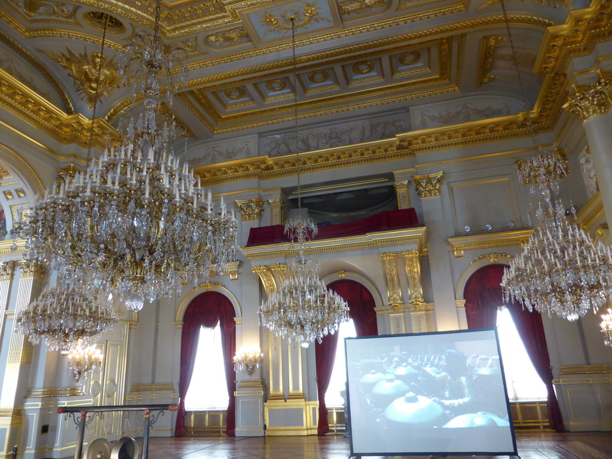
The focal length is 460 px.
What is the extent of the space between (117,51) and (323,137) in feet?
17.8

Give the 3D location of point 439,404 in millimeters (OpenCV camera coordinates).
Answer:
(2044, 2675, 7012)

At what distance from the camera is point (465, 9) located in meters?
8.57

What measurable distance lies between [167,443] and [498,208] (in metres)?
8.88

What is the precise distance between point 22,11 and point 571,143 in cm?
1106

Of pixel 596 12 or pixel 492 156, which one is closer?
pixel 596 12

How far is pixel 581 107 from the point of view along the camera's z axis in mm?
7547

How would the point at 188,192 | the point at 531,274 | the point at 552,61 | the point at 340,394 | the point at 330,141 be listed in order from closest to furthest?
the point at 188,192
the point at 531,274
the point at 552,61
the point at 340,394
the point at 330,141

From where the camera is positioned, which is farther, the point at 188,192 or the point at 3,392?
the point at 3,392

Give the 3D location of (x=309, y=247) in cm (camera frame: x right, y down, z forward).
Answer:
(7, 38, 996)

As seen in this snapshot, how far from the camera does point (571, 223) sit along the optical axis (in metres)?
9.45

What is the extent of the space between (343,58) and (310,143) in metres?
2.78

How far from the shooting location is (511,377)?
9828 millimetres

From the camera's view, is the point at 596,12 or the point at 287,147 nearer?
the point at 596,12

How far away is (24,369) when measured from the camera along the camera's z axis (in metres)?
8.60

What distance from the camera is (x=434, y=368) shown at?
7.25m

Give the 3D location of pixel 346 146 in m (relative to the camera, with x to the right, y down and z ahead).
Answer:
(1.03, -2.08, 11.53)

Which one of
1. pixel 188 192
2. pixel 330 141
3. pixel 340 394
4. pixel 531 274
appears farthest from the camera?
pixel 330 141

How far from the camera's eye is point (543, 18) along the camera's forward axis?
8.22 metres

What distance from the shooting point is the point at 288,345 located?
10.6 meters

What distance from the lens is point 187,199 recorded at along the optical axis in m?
5.02

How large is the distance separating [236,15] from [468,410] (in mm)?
7929

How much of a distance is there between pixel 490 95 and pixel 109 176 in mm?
9646
